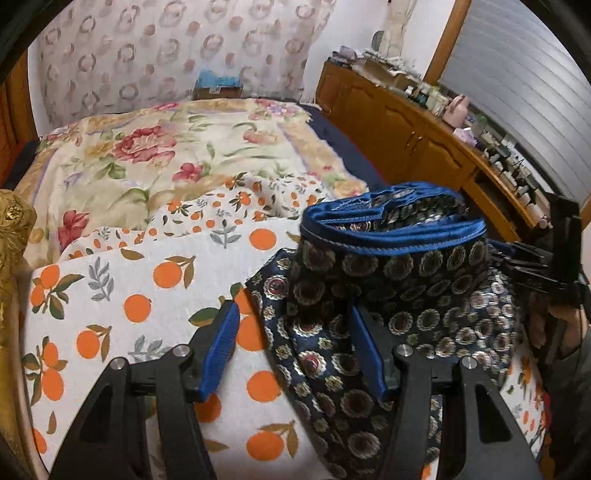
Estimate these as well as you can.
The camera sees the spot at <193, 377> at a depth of 0.061 m.
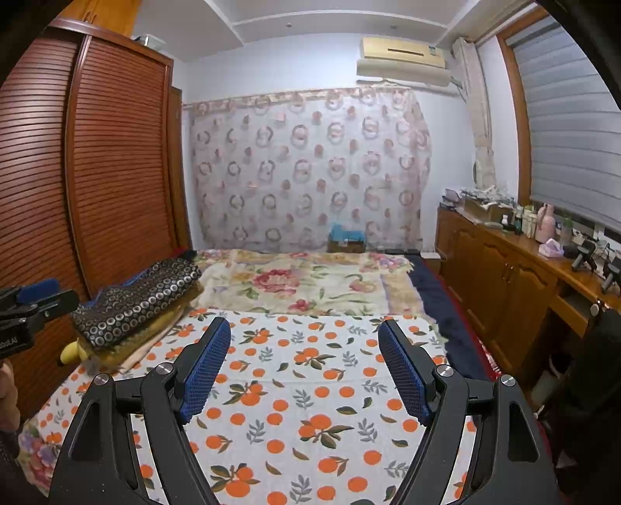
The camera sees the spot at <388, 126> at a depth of 1.807 m.
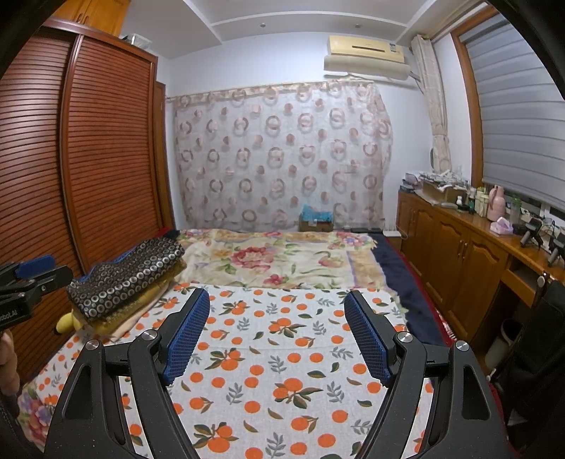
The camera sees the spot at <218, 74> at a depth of 1.781 m.
